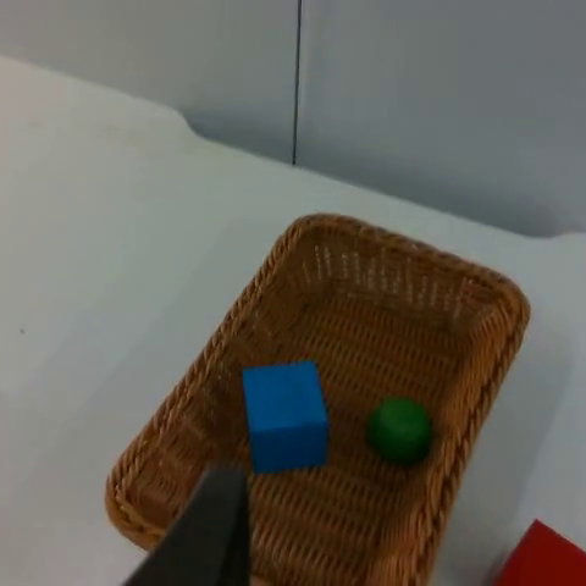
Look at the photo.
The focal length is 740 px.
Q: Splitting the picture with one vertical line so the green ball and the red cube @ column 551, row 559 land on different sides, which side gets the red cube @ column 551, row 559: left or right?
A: right
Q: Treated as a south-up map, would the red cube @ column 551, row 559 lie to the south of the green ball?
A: no
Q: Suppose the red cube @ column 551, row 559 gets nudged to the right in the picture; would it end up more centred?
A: no
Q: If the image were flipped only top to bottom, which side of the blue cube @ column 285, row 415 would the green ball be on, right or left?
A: right
